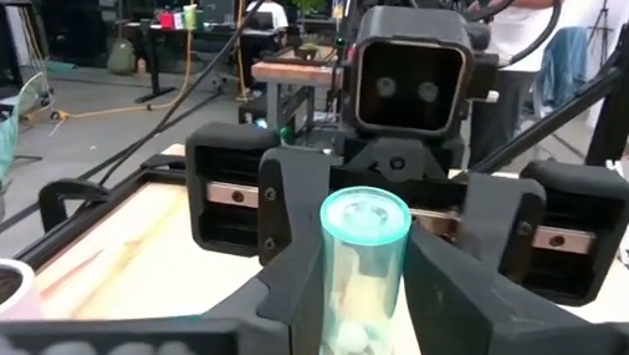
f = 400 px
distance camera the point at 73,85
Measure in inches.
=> 170.7
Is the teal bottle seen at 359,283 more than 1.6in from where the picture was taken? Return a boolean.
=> True
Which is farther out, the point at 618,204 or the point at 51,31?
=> point at 51,31
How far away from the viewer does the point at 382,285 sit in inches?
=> 3.9
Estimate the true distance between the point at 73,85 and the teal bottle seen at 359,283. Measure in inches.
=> 198.8
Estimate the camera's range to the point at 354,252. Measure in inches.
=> 3.7
